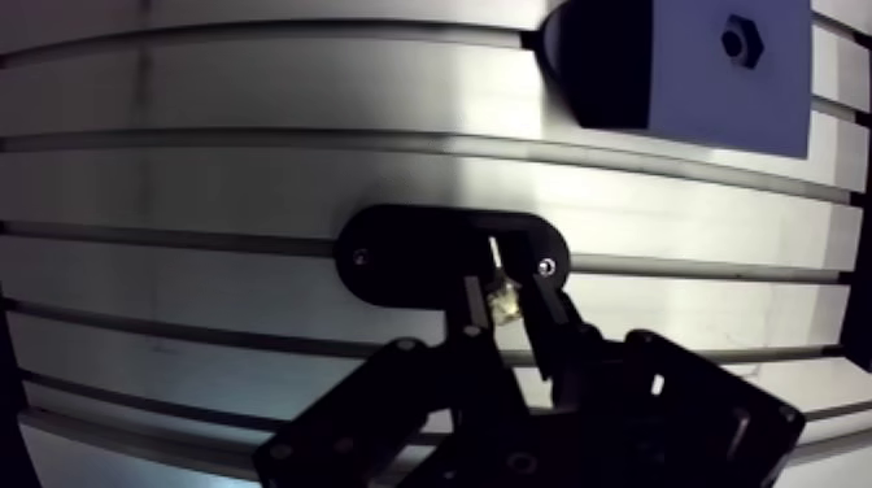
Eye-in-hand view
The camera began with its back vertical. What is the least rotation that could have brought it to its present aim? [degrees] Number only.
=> 77
